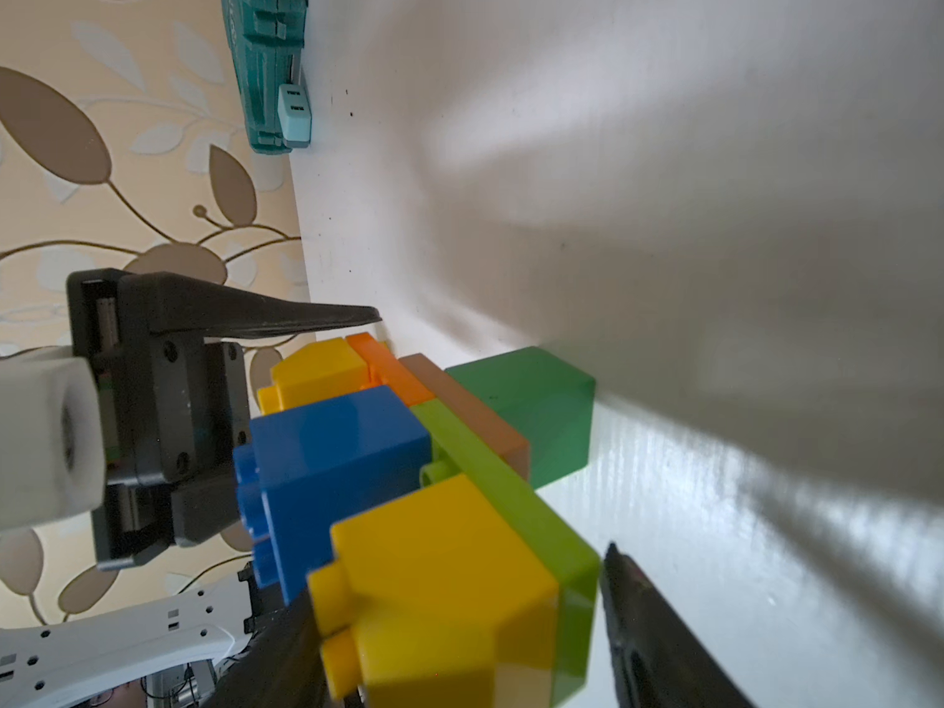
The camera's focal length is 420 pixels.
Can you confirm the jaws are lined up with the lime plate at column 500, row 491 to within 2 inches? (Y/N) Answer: Y
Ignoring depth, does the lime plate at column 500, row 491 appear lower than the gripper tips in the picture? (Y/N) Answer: N
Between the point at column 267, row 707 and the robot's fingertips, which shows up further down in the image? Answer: the point at column 267, row 707
